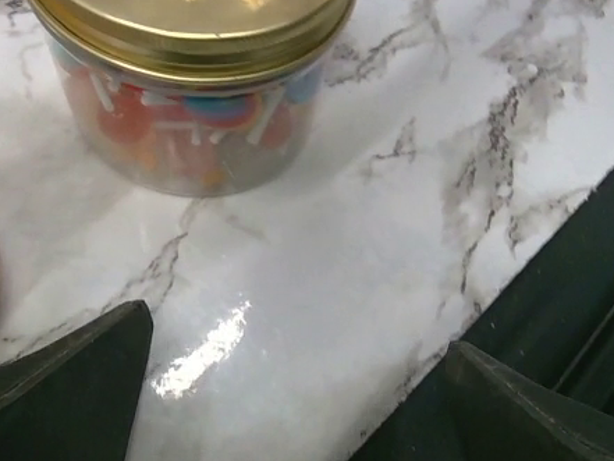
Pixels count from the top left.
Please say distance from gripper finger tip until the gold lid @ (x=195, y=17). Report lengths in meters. 0.086 m
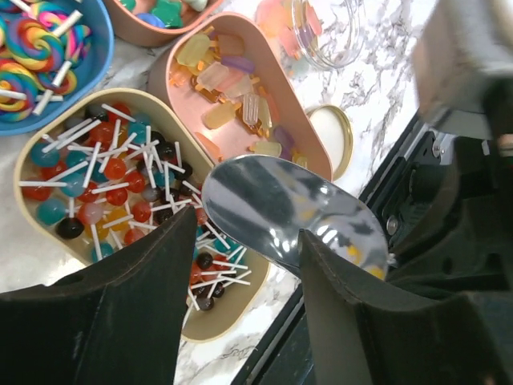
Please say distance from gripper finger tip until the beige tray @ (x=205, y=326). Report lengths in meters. 0.136 m
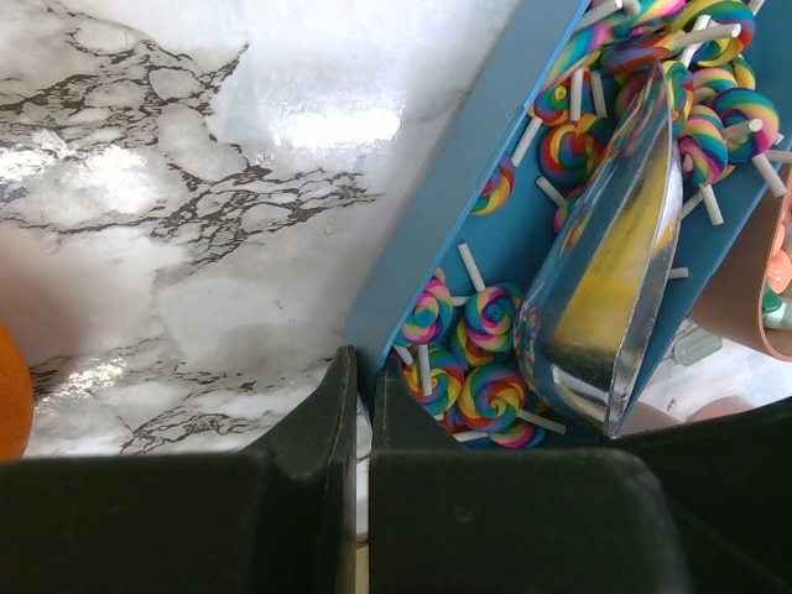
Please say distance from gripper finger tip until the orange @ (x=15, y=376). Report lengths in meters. 0.090 m
